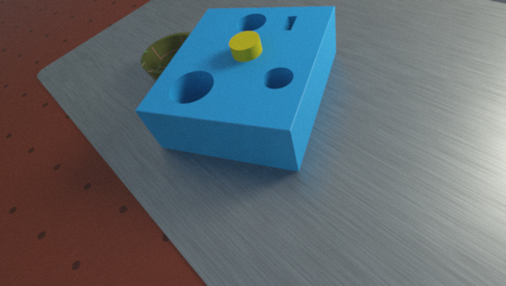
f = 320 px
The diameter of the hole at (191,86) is 3.5 cm.
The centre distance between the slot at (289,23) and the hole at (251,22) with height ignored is 3.4 cm.
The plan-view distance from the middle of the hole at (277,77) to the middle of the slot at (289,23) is 6.5 cm.
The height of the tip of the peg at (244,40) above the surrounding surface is 1.1 cm.
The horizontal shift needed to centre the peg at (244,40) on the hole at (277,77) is 4.2 cm.
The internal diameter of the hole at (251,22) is 2.6 cm.
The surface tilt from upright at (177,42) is 13°.
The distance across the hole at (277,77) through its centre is 2.2 cm.
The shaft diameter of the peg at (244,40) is 2.4 cm.
